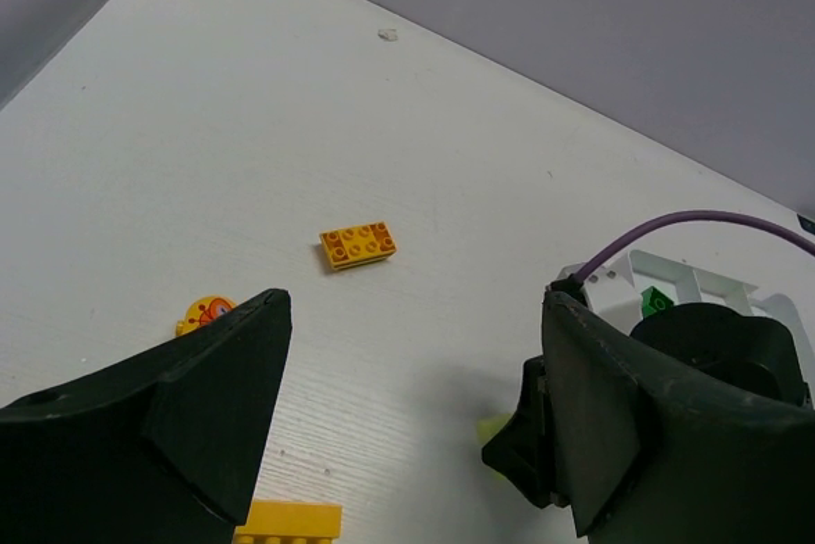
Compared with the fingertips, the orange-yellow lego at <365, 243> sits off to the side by fifty-six millimetres left.
